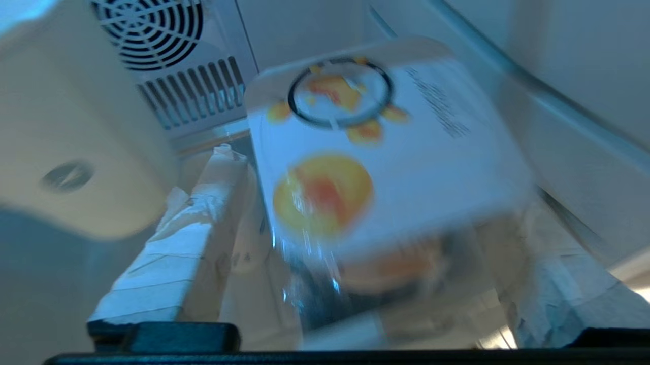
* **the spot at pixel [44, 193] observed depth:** 11.2 centimetres.
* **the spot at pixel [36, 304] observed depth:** 24.0 centimetres.
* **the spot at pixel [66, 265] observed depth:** 27.7 centimetres.
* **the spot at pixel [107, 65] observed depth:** 10.2 centimetres.
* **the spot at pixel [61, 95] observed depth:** 9.1 centimetres.
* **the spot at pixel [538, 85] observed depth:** 11.5 centimetres.
